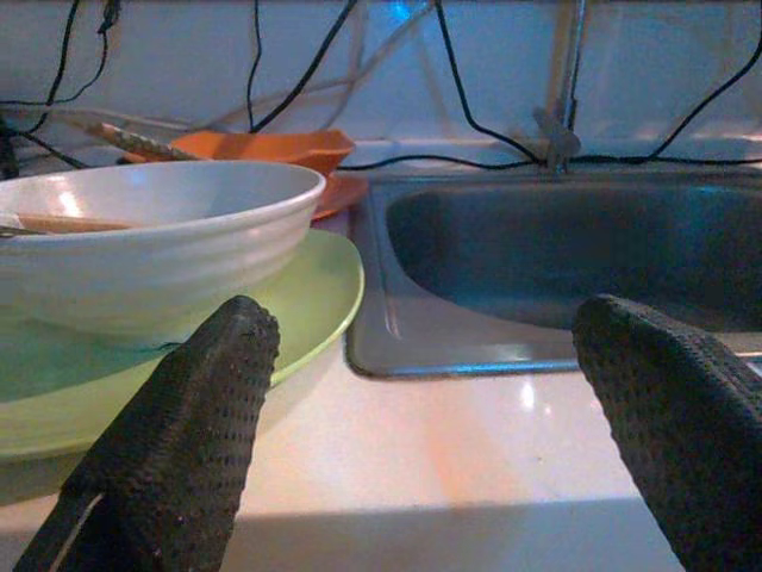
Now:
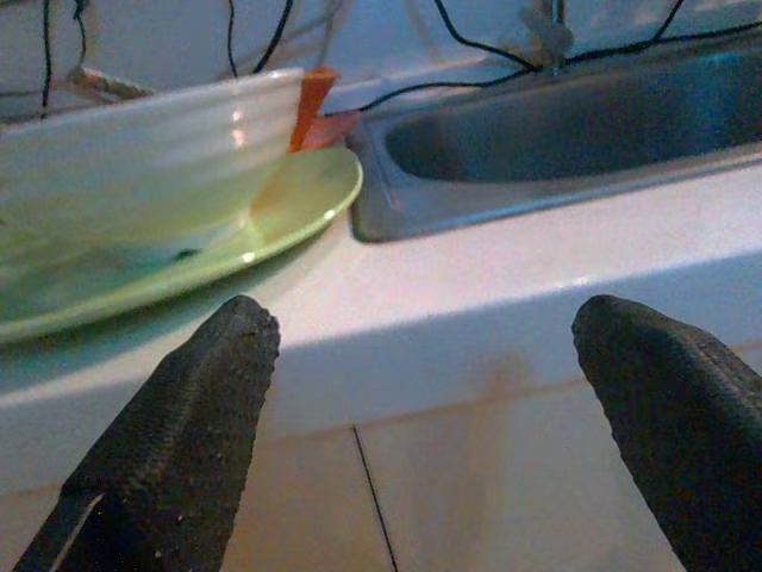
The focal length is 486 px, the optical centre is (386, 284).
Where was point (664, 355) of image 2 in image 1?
on the gripper
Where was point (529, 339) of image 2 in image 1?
[506, 528]
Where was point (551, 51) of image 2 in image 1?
[558, 152]
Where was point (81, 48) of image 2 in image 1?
[99, 64]
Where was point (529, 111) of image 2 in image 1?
[528, 205]
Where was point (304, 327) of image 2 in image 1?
[286, 485]
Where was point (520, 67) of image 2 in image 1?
[526, 157]
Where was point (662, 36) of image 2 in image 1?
[660, 155]
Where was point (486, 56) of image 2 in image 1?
[495, 141]
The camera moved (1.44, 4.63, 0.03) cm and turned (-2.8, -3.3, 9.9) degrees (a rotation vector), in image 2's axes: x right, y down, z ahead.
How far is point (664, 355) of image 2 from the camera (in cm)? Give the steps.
Same point in image 1: it moves with the camera, so can't triangulate
Depth: about 7.5 cm
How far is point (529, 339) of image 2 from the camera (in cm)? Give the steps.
Same point in image 1: (506, 528)
Lens distortion: small
Without the rotation = (506, 528) rotated by (2.8, 3.3, -9.9) degrees = (571, 477)
Parallax in y = 477 - 339 = 138 px
Pixels from centre = 477 - 284 = 193 px
Depth = (focal length * move down - pixels from centre * move ahead) / parallax = (486 * 4.63 - 193 * 0.03) / 138 = (2250.18 - 5.79) / 138 = 2244.39 / 138 = 16.3 cm
